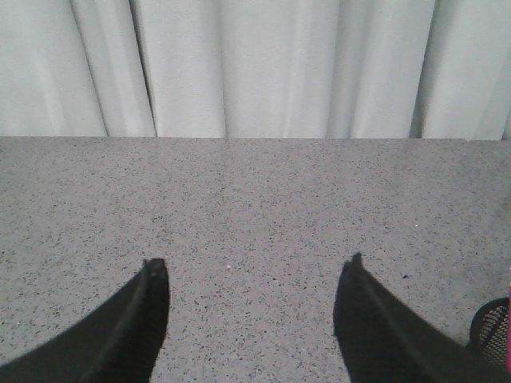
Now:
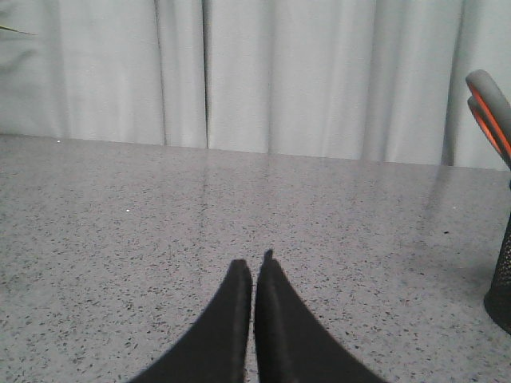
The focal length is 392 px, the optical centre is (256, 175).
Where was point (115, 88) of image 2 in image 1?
[34, 78]
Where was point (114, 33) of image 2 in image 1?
[17, 13]
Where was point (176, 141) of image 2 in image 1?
[119, 131]
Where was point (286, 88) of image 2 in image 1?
[240, 62]
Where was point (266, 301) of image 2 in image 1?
on the gripper
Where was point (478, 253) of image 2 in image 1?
[433, 311]
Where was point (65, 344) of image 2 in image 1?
out of view
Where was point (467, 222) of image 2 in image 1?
[427, 251]
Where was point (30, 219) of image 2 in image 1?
out of view
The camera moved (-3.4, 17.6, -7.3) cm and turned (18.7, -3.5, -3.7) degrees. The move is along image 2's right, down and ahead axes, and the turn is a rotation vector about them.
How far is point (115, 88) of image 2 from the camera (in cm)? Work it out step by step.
Match in image 1: (34, 78)
Lens distortion: small
Corrected for the turn = (34, 78) rotated by (-18.7, 3.5, 3.7) degrees = (73, 196)
Shift in y = 196 - 88 = 108 px
Pixels from centre = 196 - 175 = 21 px
Depth = (focal length * move down - pixels from centre * move ahead) / shift = (392 * 17.6 - 21 * (-7.3)) / 108 = (6899.2 - (-153.3)) / 108 = 7052.5 / 108 = 65.3 cm
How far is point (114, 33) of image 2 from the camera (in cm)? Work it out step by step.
Match in image 1: (17, 13)
Lens distortion: small
Corrected for the turn = (17, 13) rotated by (-18.7, 3.5, 3.7) degrees = (71, 140)
Shift in y = 140 - 33 = 107 px
Pixels from centre = 140 - 175 = -35 px
Depth = (focal length * move down - pixels from centre * move ahead) / shift = (392 * 17.6 - (-35) * (-7.3)) / 107 = (6899.2 - 255.5) / 107 = 6643.7 / 107 = 62.1 cm
